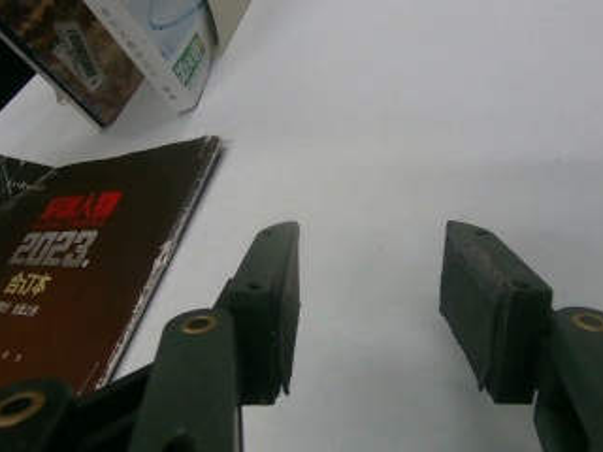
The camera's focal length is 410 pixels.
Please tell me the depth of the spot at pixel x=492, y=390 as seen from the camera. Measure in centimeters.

7.2

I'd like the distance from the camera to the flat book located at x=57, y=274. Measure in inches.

9.1

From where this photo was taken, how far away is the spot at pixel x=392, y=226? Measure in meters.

0.147

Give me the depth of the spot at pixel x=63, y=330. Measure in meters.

0.200

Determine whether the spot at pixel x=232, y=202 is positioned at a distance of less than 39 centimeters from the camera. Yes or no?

Yes

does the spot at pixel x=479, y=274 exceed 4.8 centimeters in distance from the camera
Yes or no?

Yes

